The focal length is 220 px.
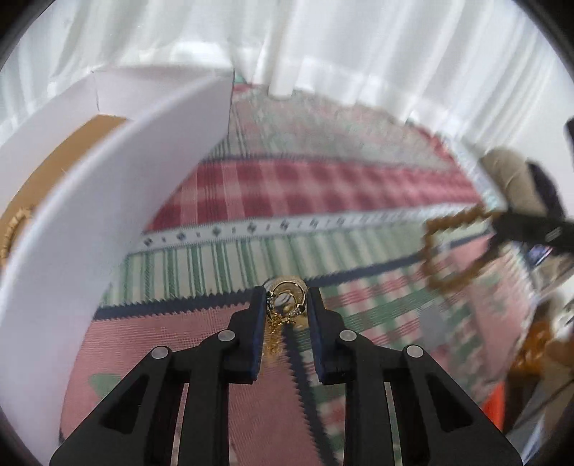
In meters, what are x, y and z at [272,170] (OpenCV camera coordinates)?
(-0.016, -0.079, 0.254)

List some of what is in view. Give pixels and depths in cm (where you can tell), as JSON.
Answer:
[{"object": "open white box", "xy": [107, 215], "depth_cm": 12.1}, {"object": "gold ring pendant", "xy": [288, 295]}, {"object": "bracelet", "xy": [448, 251]}, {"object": "fine gold chain", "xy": [273, 335]}, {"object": "patchwork cloth", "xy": [287, 186], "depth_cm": 24.7}]

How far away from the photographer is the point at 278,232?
210mm

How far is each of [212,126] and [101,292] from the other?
8.18 inches

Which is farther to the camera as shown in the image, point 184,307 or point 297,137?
point 297,137

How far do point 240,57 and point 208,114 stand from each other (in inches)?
11.65

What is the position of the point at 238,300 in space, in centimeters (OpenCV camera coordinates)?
(-3.7, 5.0, 16.6)

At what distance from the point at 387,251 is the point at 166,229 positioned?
23.0 centimetres

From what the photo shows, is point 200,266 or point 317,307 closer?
point 317,307

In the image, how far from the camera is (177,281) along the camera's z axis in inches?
6.36

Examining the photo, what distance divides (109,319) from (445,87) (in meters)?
0.829

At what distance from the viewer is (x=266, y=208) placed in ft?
0.727

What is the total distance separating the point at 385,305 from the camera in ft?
0.632

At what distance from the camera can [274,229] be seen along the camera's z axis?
0.691 feet

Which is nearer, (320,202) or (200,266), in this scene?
(200,266)

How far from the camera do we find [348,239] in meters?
0.226

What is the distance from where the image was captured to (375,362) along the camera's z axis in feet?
0.204

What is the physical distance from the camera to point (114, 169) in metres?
0.112
